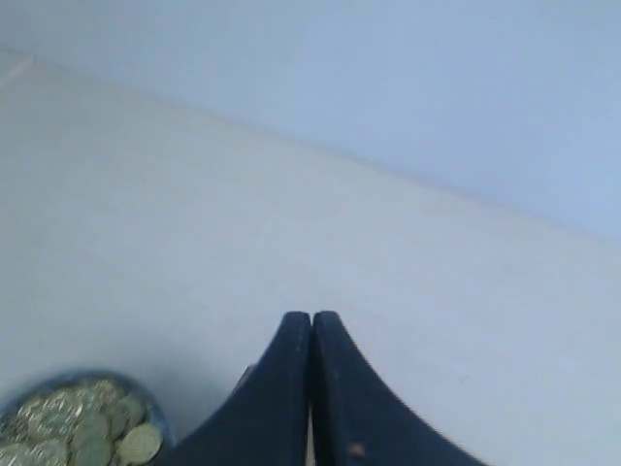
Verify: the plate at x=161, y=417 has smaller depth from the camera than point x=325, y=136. yep
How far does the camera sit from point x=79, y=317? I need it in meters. 0.536 meters
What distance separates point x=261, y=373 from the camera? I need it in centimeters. 8.6 centimeters
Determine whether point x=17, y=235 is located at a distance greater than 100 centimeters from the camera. nope
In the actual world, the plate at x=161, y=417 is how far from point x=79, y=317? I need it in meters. 0.161 meters
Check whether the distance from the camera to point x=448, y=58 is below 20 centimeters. nope
